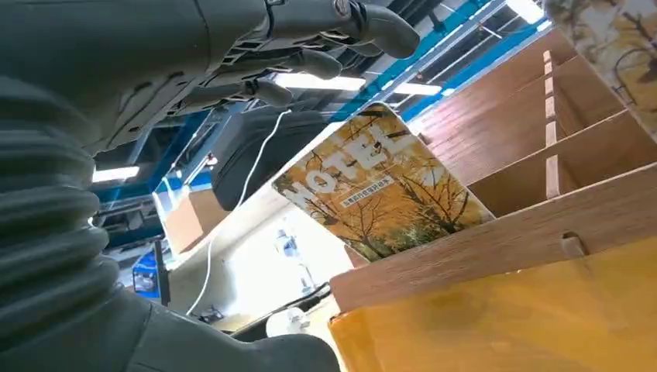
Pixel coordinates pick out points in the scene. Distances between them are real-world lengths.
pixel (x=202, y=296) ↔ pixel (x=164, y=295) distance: 0.5 ft
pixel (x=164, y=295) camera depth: 3.6 ft
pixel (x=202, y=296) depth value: 4.0 ft
